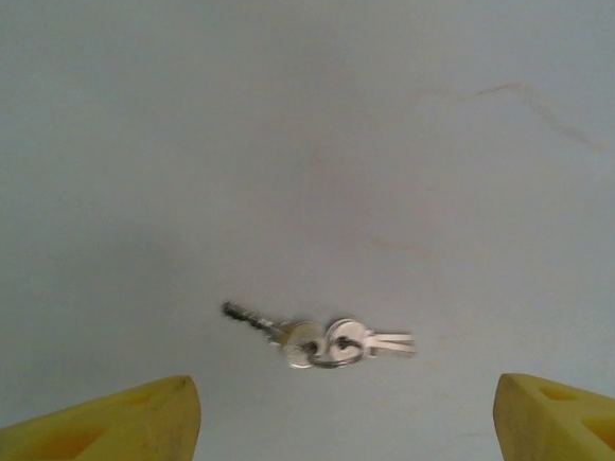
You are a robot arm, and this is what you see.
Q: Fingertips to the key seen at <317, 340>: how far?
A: 0.060 metres
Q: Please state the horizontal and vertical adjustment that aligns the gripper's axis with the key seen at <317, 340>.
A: left by 0.010 metres / down by 0.027 metres
